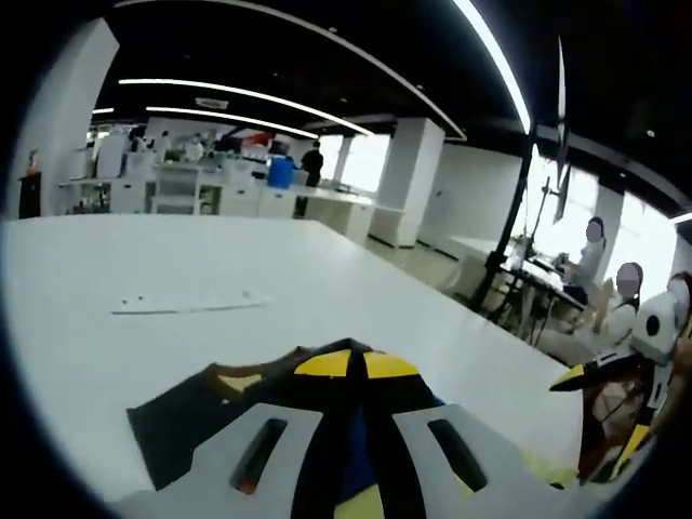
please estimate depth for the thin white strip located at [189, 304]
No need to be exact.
approximately 0.3 m

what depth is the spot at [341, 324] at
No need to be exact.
approximately 0.4 m

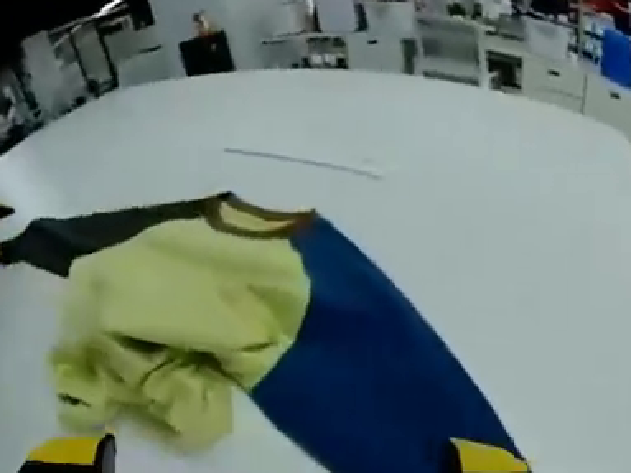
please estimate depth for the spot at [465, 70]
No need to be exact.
approximately 1.9 m

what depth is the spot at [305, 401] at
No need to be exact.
approximately 0.2 m

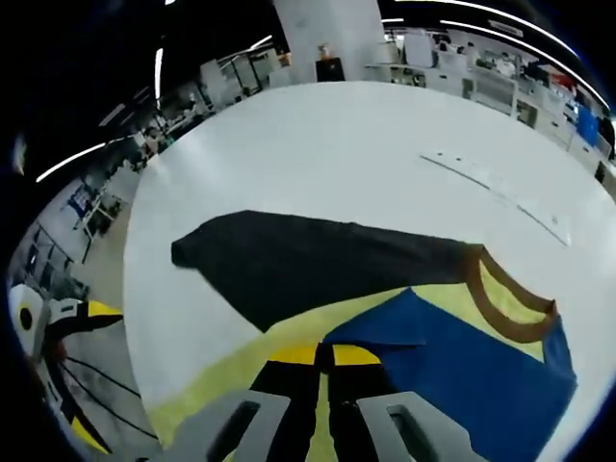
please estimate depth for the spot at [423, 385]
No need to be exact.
approximately 0.1 m

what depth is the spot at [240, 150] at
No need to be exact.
approximately 0.5 m

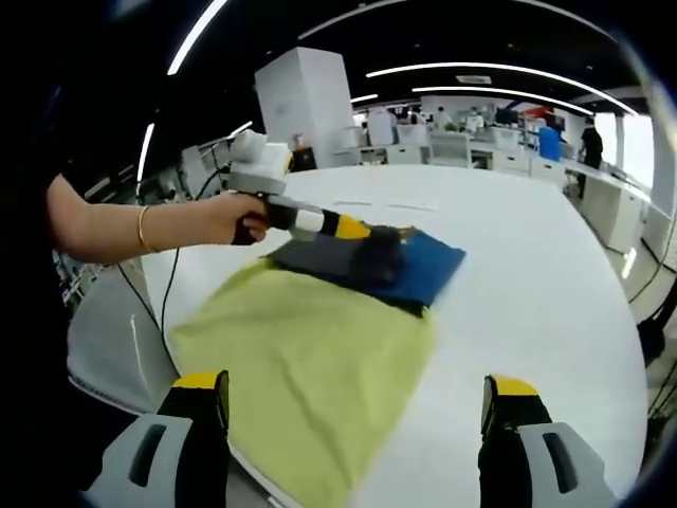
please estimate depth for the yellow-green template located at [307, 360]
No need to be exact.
approximately 0.2 m

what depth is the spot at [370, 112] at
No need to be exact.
approximately 2.1 m

